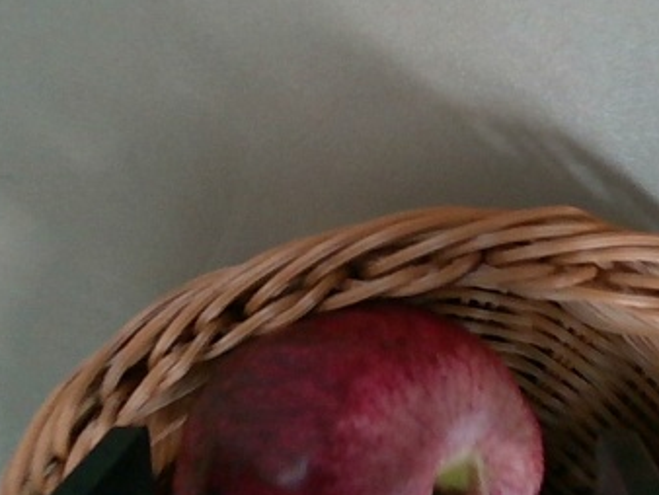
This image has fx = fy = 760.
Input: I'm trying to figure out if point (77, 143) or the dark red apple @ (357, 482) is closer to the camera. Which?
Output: the dark red apple @ (357, 482)
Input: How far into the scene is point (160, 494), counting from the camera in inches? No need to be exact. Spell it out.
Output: eight inches
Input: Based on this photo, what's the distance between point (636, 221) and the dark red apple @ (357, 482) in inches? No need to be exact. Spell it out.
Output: five inches
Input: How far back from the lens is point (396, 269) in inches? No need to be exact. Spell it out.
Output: six inches
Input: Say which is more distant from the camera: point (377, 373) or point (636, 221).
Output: point (636, 221)
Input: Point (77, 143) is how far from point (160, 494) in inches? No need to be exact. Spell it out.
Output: four inches
